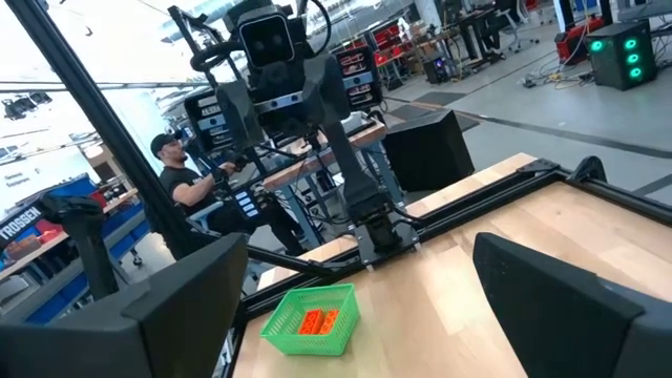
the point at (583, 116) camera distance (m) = 2.70
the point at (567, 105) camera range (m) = 3.03
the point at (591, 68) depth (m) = 3.19
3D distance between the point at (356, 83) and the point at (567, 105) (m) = 3.41
